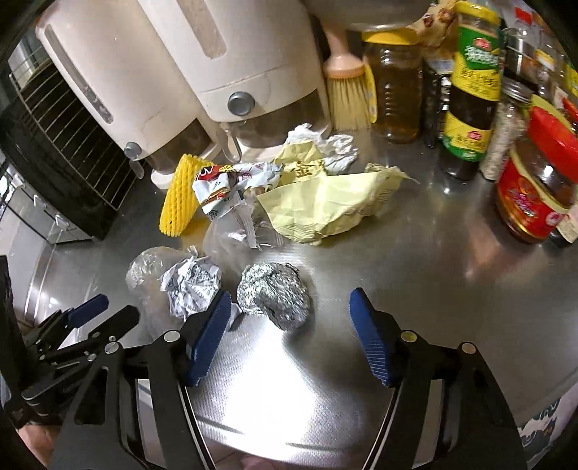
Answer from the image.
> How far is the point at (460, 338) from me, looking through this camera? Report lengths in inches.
4.6 in
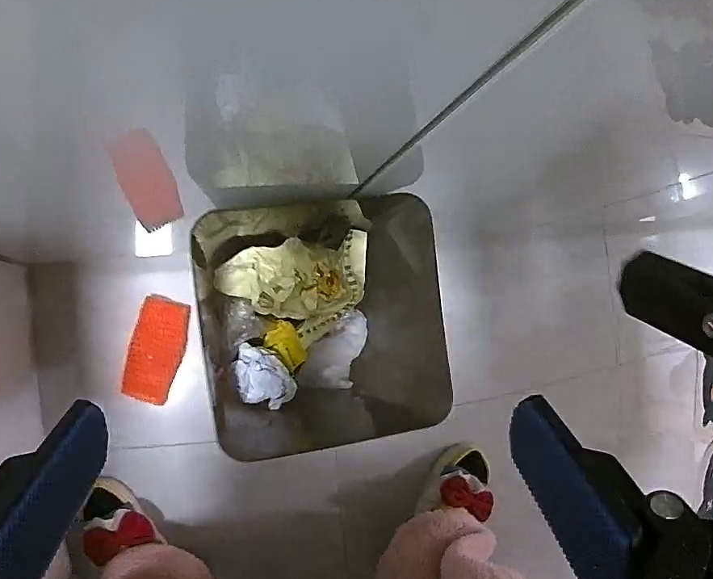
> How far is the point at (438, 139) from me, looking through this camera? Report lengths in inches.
11.2 in
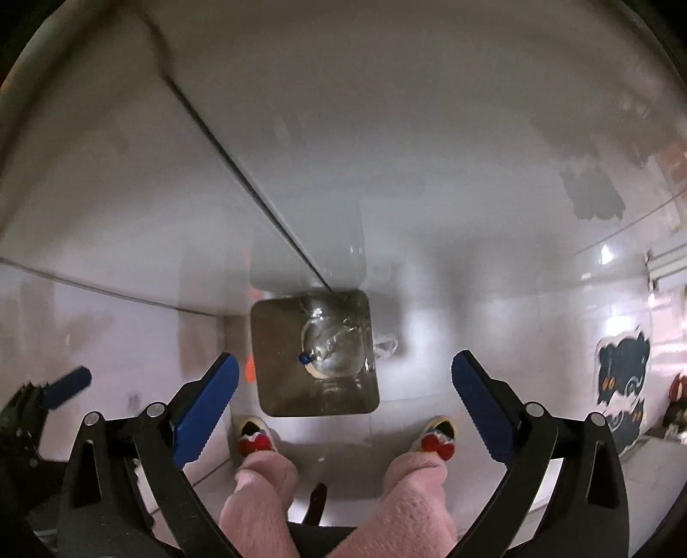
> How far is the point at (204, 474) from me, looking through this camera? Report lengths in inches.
18.7 in
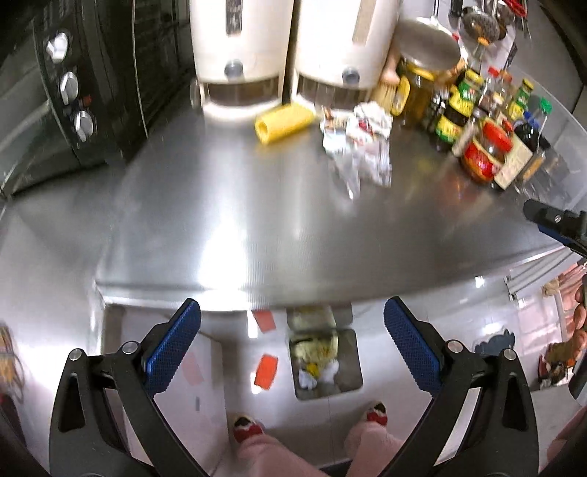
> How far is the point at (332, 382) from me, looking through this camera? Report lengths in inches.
24.2 in
